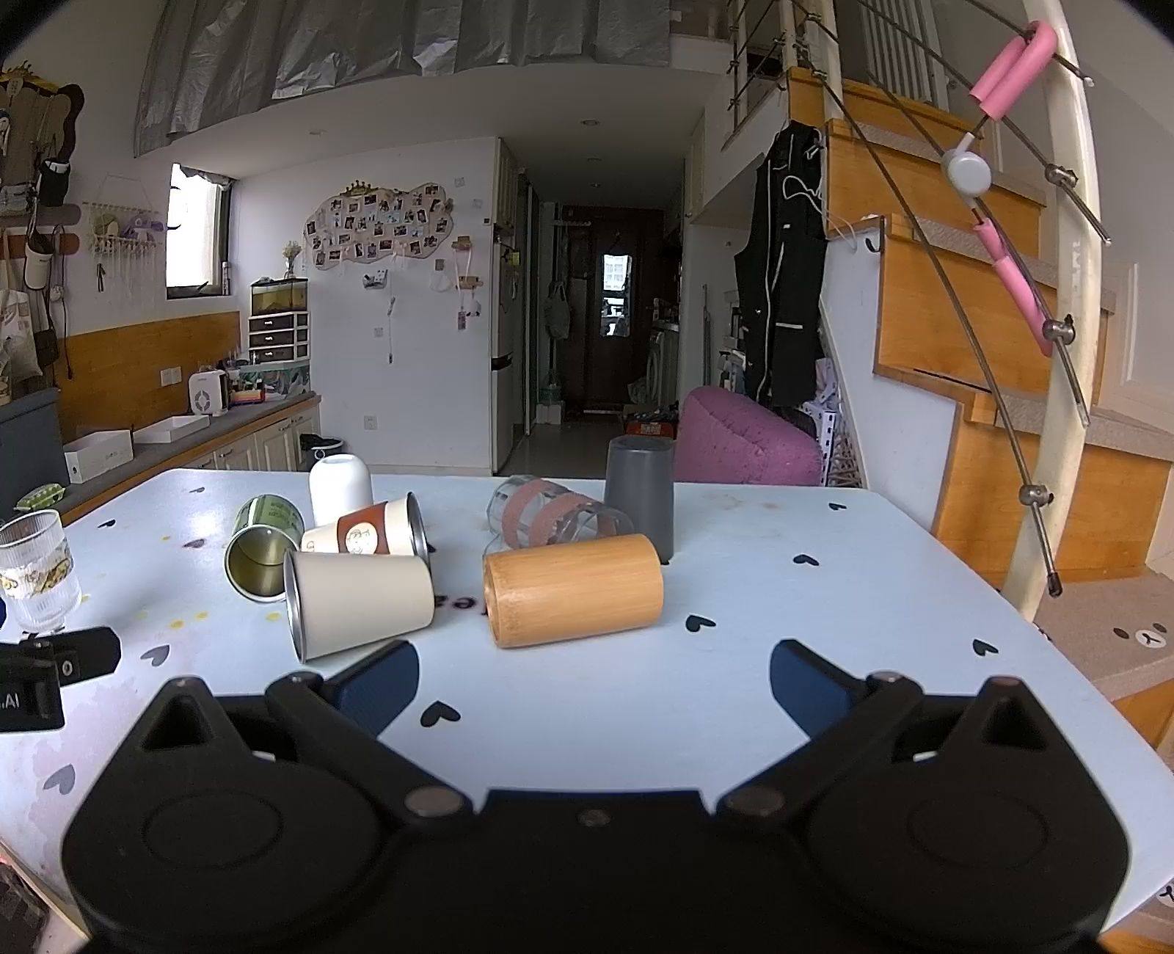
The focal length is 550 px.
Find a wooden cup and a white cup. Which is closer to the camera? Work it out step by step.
Wooden cup: at (564, 591), depth ≈ 36.2 cm
White cup: at (340, 478), depth ≈ 45.1 cm
Comparison: 36.2 < 45.1
Answer: wooden cup
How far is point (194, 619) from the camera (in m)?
0.370
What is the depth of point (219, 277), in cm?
251.6
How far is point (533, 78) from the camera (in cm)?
168.2
